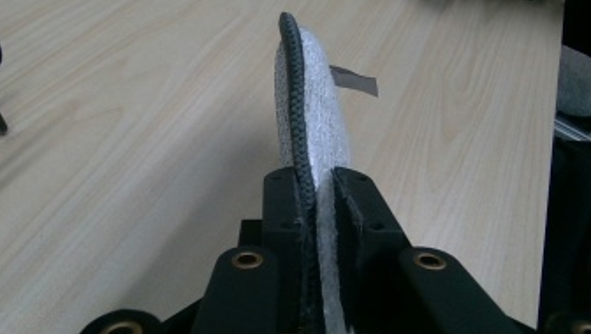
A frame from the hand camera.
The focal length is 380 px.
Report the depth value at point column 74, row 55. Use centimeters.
21.1cm
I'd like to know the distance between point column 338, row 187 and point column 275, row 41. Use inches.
7.3in
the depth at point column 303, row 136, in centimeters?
11.3cm
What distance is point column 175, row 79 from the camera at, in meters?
0.218m
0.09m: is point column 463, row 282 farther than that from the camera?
no
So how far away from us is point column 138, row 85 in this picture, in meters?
0.210m
